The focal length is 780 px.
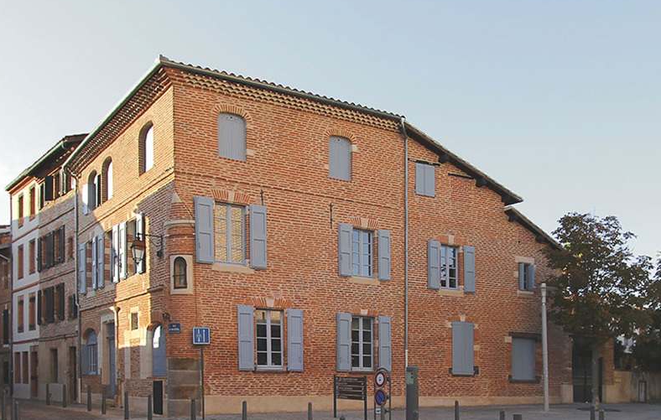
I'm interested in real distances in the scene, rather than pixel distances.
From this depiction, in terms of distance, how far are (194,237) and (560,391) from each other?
1702 cm

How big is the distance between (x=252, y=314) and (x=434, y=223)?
8277 millimetres

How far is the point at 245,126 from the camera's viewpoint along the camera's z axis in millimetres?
23645

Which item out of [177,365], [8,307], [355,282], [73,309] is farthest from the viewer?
[8,307]

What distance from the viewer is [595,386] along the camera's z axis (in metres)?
26.3

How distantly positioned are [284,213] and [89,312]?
9.60m

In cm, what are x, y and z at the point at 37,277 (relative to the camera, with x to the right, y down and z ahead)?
(-1418, 328, 3779)

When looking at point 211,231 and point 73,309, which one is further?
point 73,309

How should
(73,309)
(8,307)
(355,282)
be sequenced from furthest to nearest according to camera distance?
(8,307) → (73,309) → (355,282)

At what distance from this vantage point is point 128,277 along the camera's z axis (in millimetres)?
25057

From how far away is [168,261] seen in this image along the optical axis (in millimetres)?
22065

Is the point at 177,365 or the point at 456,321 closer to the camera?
the point at 177,365

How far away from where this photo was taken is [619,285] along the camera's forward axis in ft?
90.3

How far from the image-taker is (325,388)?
24158 millimetres

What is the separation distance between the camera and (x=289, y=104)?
24.6m

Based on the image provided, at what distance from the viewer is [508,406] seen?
2847 cm

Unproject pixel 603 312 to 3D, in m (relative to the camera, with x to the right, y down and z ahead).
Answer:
(9.43, 3.53, 27.01)

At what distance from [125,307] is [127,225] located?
2666 mm

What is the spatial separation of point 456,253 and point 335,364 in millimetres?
6928

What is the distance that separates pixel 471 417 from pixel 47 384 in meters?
19.9

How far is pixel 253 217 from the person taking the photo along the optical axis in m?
23.3

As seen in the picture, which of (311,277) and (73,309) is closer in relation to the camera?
(311,277)

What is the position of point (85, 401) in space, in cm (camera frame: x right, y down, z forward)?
(-927, 726, 2958)
